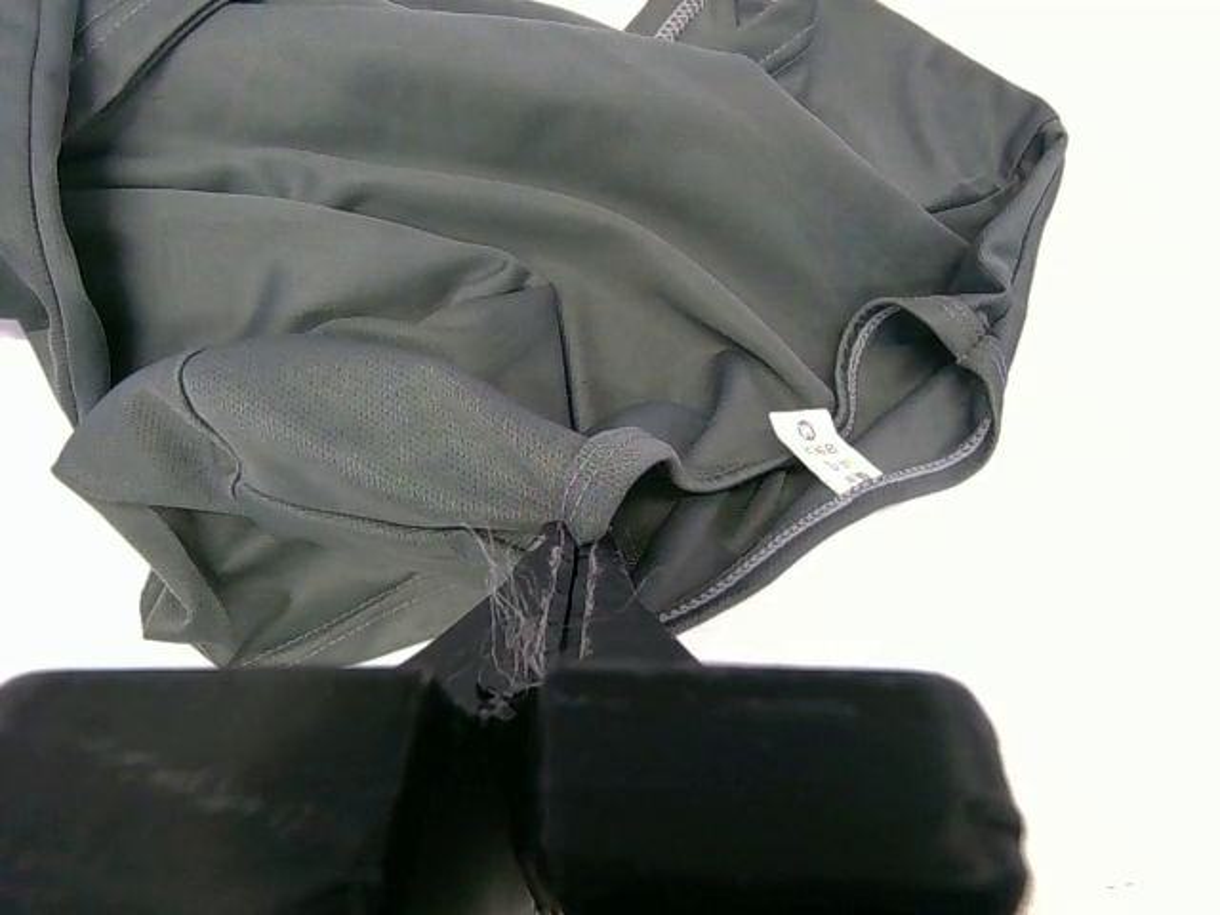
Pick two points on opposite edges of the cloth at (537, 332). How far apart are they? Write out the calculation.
Physical span: about 31.2 cm
Opposite edges: (27, 332), (1018, 332)
Apparent span = 1018 - 27 = 991 px
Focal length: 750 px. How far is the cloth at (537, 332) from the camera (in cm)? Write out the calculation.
Depth = focal length * physical span / apparent span = 750 * 31.2 / 991 = 23.6 cm
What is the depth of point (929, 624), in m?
0.27
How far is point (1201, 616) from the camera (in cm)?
28.6
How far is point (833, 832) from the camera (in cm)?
3.0
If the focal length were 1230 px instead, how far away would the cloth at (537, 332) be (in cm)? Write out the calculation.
Depth = focal length * physical span / apparent span = 1230 * 31.2 / 991 = 38.7 cm
